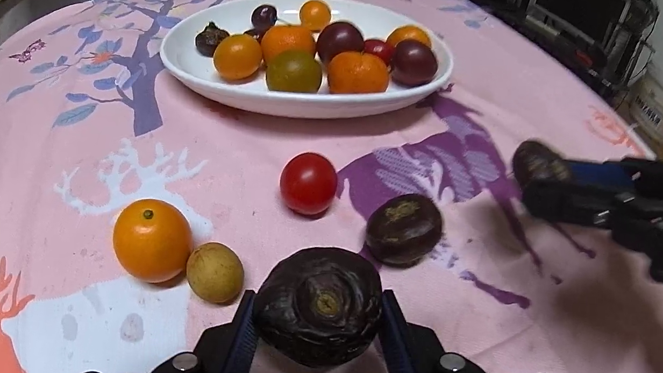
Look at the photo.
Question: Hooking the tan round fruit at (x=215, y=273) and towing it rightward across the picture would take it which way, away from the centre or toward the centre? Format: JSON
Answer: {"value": "toward the centre"}

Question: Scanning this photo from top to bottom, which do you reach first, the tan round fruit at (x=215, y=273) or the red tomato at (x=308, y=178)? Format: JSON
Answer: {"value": "the red tomato"}

